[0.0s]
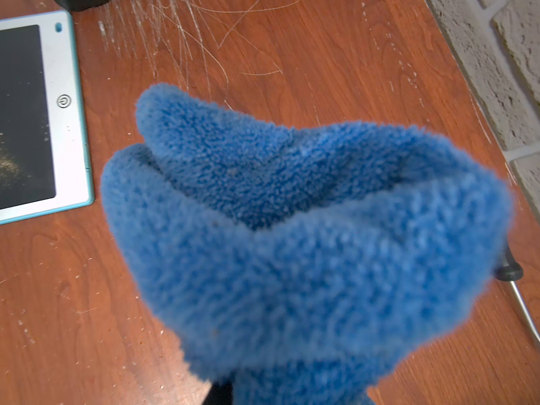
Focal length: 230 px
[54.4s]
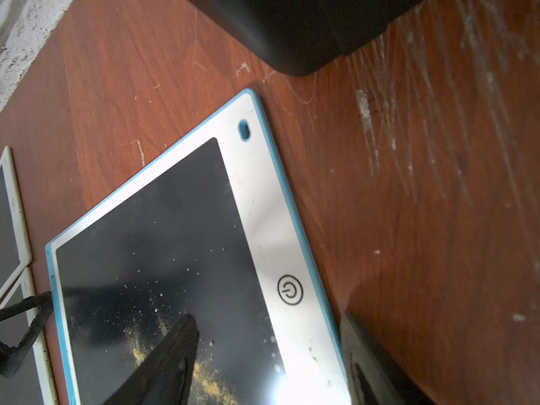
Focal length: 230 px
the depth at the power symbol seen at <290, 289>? 106 millimeters
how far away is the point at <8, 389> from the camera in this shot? 319 millimeters
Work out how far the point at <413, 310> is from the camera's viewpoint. 83 millimeters
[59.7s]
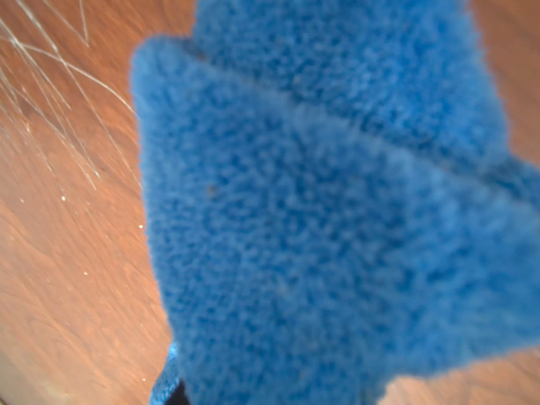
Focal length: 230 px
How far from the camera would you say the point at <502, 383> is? 75 millimeters
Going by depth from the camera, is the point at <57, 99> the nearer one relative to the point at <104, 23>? no
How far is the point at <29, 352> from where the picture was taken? 220 millimeters
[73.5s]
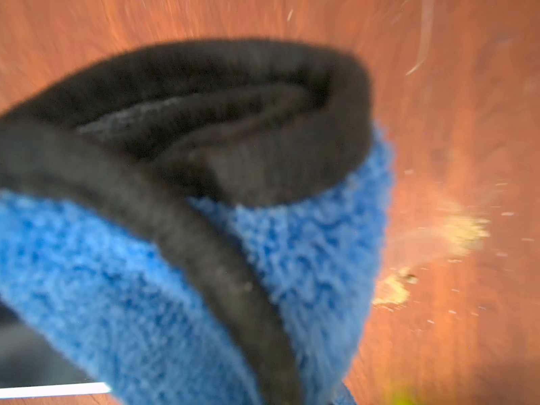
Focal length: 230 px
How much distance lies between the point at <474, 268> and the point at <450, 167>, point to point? 73 millimeters
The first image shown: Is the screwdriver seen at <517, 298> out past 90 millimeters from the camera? yes
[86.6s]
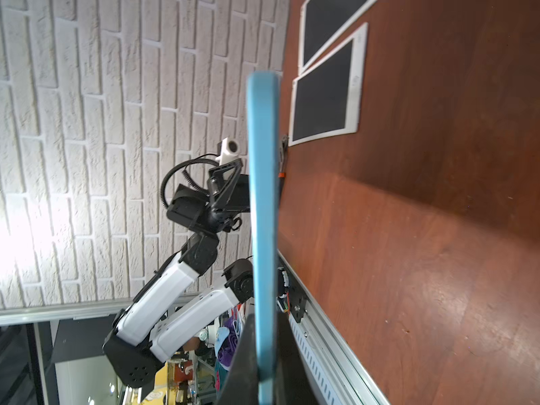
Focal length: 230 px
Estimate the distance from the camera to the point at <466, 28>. 217 millimeters
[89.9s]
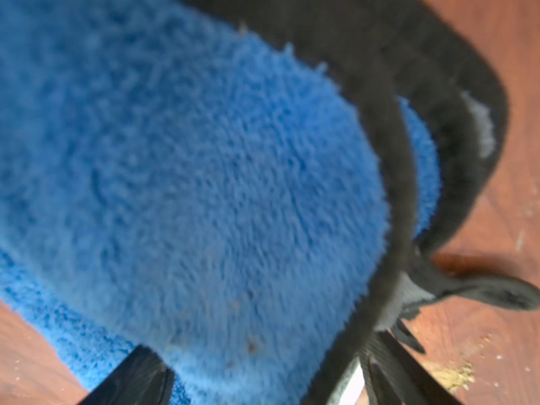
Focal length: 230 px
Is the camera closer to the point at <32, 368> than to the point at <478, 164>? no
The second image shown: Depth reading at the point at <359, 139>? 89 millimeters
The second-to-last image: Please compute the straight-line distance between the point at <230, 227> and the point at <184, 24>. 554 millimeters
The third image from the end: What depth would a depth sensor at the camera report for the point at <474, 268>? 162 millimeters
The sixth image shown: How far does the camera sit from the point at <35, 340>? 107 millimeters
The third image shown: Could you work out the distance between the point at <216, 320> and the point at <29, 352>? 285 millimeters
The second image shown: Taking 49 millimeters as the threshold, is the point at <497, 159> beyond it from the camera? yes
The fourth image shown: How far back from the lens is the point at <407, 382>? 187 millimeters
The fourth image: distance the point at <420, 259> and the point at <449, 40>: 131 millimeters
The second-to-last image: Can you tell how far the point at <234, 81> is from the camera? 704 millimeters
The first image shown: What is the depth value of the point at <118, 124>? 222 millimeters
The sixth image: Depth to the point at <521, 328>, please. 104 millimeters
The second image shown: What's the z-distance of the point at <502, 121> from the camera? 69 millimeters
